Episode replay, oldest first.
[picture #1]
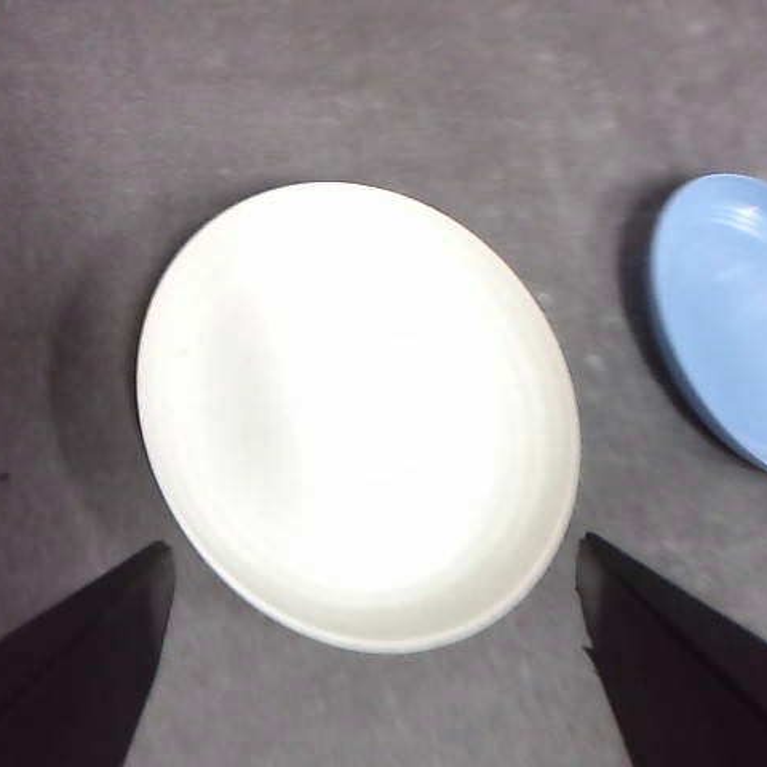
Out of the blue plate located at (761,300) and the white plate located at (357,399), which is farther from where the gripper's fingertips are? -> The blue plate
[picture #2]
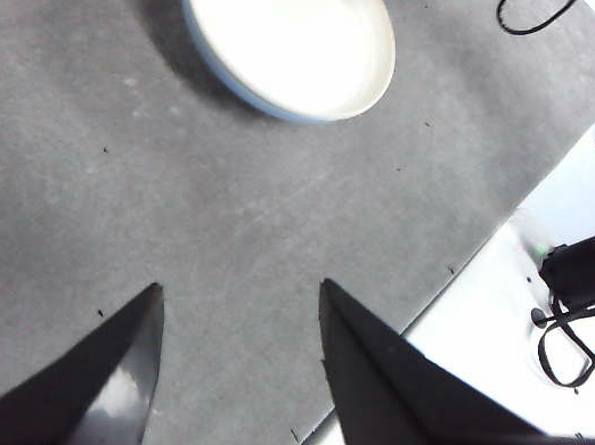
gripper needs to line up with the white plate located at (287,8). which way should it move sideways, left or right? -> Right
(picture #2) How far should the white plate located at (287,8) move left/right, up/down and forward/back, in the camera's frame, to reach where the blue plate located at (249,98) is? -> 0.037 m left, 0.092 m down, 0.056 m back
